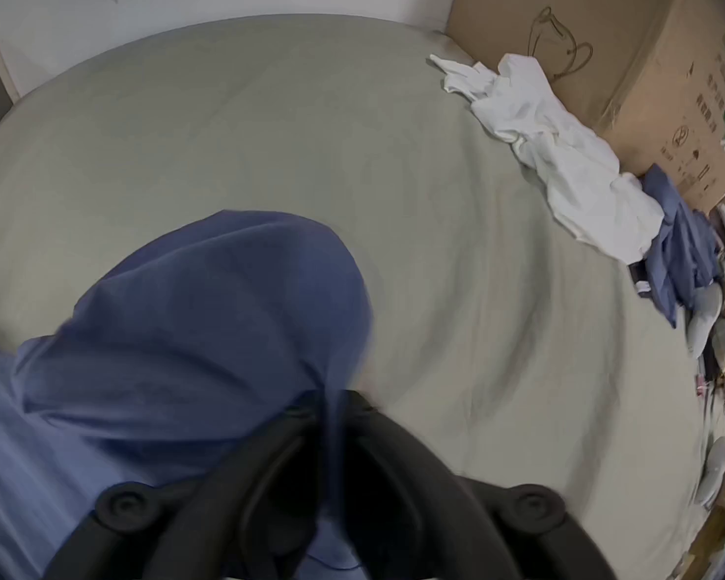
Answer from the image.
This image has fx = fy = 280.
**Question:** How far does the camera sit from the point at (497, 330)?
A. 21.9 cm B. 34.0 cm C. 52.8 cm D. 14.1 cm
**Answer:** D

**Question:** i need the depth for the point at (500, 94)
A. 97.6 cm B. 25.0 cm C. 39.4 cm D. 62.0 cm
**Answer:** B

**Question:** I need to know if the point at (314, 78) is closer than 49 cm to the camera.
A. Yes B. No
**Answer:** A

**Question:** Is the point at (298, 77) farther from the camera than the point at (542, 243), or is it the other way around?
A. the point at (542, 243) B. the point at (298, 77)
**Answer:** B

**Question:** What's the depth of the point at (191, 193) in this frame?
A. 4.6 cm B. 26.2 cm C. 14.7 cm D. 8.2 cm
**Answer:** C

